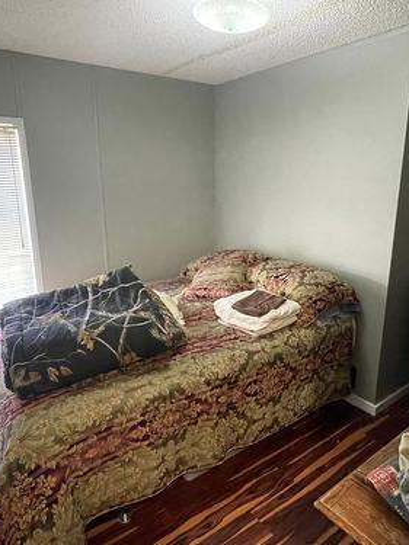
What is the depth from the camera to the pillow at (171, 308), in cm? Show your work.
Edge pixels: (154, 288), (183, 326)
Physical size parallel to the image plane ~ 29.8 cm
Apparent size = sqrt((183 - 154)**2 + (326 - 288)**2) = 48 px
Focal length ~ 370 px
Depth = focal length * physical size / apparent size = 370 * 29.8 / 48 = 229.7 cm
